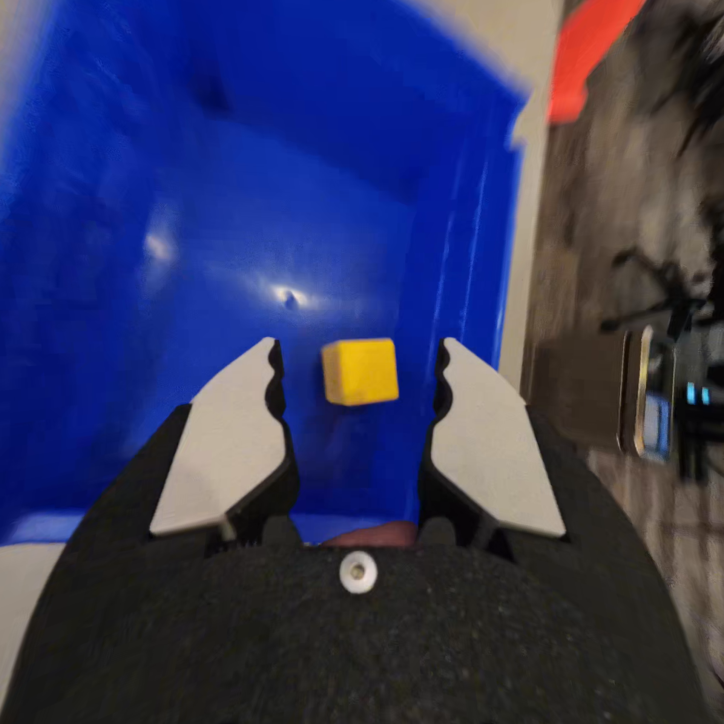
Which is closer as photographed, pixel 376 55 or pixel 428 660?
pixel 428 660

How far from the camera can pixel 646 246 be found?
1.762 m

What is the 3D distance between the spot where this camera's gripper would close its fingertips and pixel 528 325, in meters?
1.424

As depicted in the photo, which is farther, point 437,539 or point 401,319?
point 401,319

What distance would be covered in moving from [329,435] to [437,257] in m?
0.159

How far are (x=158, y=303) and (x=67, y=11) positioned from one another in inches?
4.91

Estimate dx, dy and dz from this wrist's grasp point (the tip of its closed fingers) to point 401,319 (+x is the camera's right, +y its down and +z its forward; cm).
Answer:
(3.4, -2.6, 11.4)

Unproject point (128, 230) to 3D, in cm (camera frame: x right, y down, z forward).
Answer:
(-12.9, -7.3, 16.9)

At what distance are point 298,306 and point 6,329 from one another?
149 mm

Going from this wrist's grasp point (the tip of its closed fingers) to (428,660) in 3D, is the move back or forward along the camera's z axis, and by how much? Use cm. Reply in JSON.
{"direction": "back", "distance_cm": 10.3}

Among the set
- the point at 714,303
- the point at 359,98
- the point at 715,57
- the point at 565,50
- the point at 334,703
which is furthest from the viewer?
the point at 715,57

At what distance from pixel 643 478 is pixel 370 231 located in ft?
6.978

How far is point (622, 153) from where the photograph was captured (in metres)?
1.702

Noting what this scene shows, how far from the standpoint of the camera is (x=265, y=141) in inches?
8.80

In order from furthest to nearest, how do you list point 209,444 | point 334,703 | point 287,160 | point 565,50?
point 565,50 > point 287,160 > point 209,444 > point 334,703

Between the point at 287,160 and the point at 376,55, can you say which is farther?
the point at 287,160

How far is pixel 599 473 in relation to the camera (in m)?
1.467

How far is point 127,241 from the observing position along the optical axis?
0.169 metres

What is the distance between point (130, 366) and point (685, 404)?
5.066ft

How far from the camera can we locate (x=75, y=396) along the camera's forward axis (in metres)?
0.152

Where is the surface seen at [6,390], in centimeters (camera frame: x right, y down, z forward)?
(-13.0, 1.0, 11.1)

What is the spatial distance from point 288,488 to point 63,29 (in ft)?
0.562

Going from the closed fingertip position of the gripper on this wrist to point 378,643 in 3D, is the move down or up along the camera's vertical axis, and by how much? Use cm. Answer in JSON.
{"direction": "down", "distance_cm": 4.8}

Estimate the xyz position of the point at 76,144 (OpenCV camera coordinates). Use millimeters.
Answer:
(-113, -86, 120)

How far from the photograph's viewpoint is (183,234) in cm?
20.0

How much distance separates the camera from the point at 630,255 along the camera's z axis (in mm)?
1571

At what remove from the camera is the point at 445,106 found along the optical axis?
0.201 m
